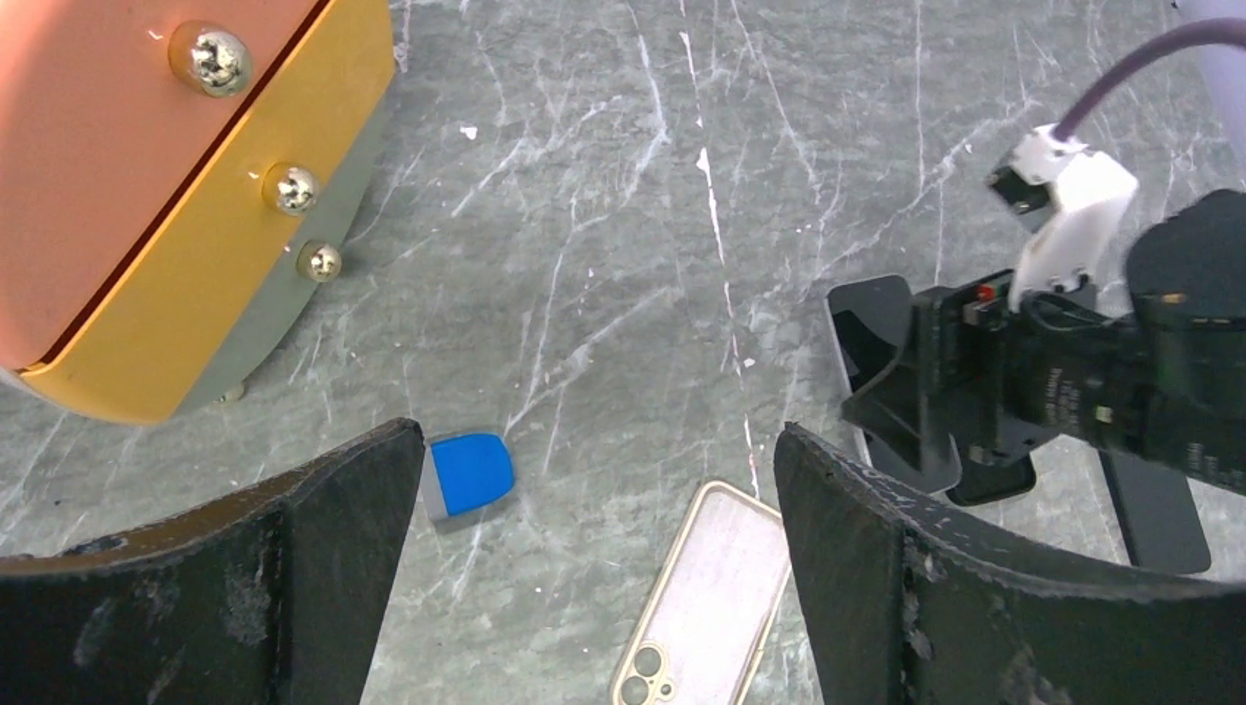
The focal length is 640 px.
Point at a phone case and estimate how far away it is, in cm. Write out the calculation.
Location: (703, 630)
Endpoints: (655, 587), (766, 636)
Size in pixels = sqrt((766 - 655)^2 + (636 - 587)^2) = 121 px
Physical size: about 7.9 cm
Depth = focal length * physical size / size in pixels = 640 * 7.9 / 121 = 41.8 cm
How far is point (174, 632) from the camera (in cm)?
6.8
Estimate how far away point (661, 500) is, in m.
0.410
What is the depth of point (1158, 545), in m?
0.483
